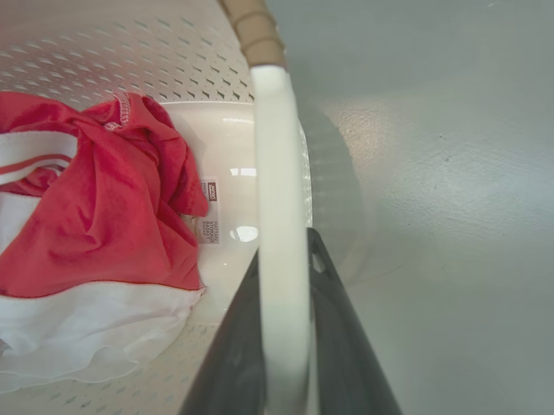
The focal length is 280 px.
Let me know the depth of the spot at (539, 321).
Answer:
The spot at (539, 321) sits about 16.9 cm away.
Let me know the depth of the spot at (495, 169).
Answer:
The spot at (495, 169) sits about 18.2 cm away.
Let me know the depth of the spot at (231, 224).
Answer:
The spot at (231, 224) sits about 24.1 cm away.
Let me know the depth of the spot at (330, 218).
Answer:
The spot at (330, 218) sits about 22.3 cm away.
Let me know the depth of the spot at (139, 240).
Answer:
The spot at (139, 240) sits about 18.8 cm away.
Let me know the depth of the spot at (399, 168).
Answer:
The spot at (399, 168) sits about 20.5 cm away.
